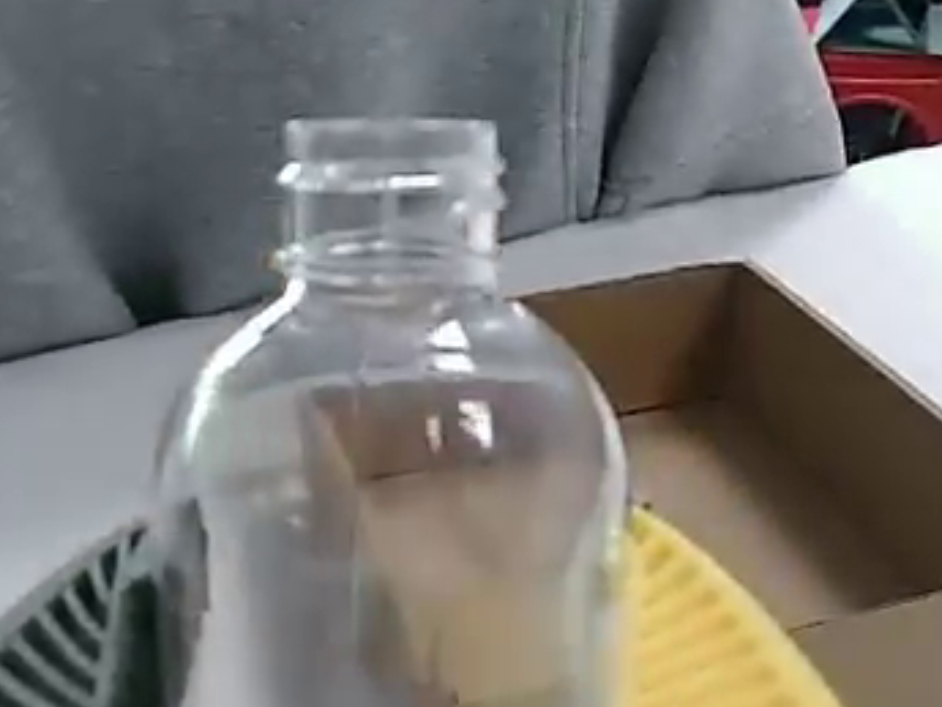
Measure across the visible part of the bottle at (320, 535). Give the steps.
Physical span ≈ 4.2 cm
Opposite edges: (154, 535), (615, 535)
Span in pixels = 615 - 154 = 461 px
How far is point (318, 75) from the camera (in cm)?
45.3
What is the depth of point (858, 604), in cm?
32.9
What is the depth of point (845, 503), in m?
0.362
